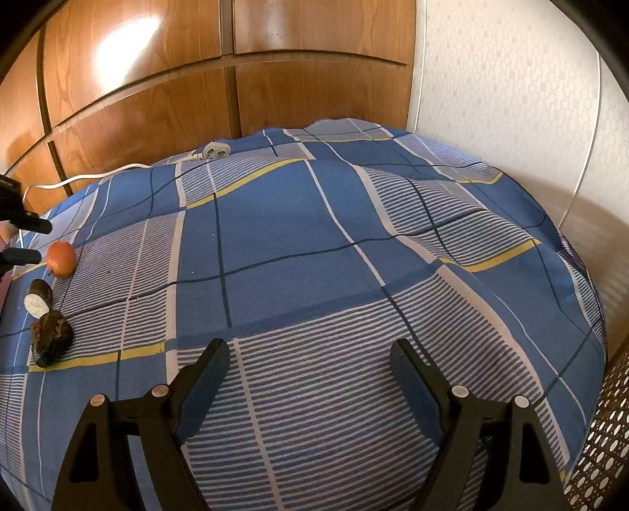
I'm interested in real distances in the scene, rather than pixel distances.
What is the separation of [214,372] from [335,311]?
71 millimetres

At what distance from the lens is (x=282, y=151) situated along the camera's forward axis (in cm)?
29.9

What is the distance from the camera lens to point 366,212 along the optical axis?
0.620 feet

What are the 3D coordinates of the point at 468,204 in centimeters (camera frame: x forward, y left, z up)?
(16.6, -13.5, 5.8)

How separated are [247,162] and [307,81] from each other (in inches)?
10.73

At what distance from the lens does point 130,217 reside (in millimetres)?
204

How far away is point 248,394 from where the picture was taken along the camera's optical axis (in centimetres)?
9.7

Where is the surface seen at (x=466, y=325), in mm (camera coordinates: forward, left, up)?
(106, -84, -27)

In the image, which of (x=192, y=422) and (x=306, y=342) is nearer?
(x=192, y=422)

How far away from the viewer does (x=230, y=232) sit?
0.18m

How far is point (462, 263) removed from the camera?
0.15 meters

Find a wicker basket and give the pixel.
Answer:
[604,451]

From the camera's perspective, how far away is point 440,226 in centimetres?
17.3

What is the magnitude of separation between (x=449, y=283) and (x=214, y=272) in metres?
0.15

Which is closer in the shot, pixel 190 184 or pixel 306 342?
pixel 306 342

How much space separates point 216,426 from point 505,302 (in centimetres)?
18.6

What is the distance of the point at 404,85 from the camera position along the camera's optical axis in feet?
1.24

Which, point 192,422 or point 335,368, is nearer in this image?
point 192,422

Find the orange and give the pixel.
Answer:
(61, 258)
